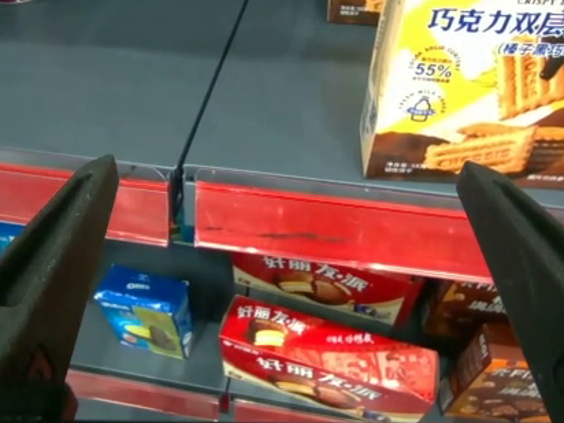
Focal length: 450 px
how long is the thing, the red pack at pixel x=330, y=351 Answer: Approximately 24.3 centimetres
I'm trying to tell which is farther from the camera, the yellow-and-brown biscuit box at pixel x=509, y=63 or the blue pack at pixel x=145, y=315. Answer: The blue pack
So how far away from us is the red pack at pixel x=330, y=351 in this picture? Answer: Approximately 50.4 centimetres
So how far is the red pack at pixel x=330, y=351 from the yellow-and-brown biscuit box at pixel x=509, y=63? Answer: Approximately 39.3 centimetres
